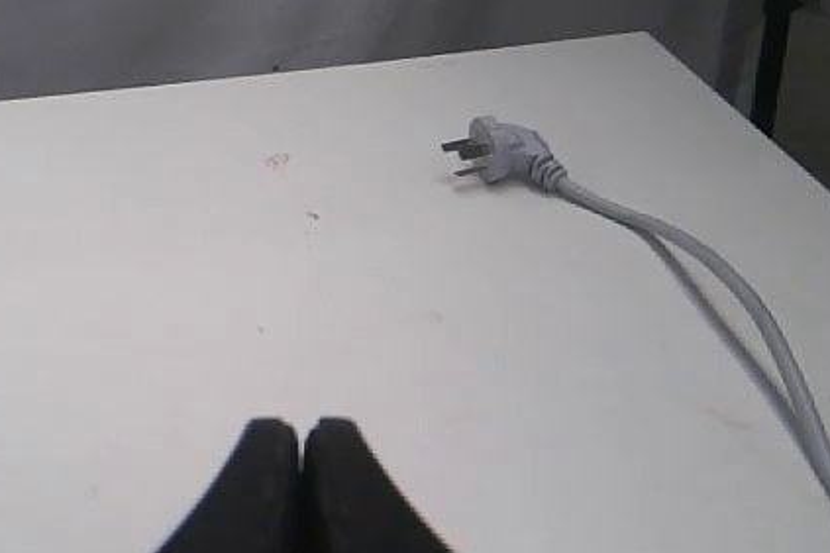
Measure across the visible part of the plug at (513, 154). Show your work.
True size: about 6.1 cm
Opposite edges: (449, 141), (562, 165)
Apparent size = sqrt((562 - 449)^2 + (165 - 141)^2) = 116 px
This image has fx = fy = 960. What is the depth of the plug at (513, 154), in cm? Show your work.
Distance from the camera = focal length * true size / apparent size = 960 * 6.1 / 116 = 50.5 cm
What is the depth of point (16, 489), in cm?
36.2
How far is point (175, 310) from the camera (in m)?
0.45
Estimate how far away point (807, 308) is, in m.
0.42
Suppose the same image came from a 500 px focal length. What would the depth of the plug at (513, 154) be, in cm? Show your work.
Distance from the camera = focal length * true size / apparent size = 500 * 6.1 / 116 = 26.3 cm
